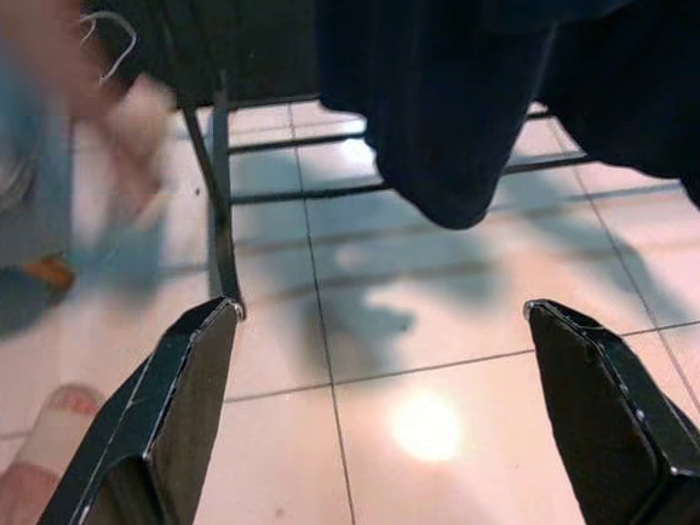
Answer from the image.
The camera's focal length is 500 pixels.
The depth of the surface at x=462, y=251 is 89.7 centimeters.
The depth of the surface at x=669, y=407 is 7.1 centimeters.
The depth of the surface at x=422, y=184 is 54.6 centimeters.
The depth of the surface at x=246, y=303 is 85.2 centimeters.
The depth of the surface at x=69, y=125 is 78.3 centimeters.
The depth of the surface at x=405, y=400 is 77.3 centimeters.
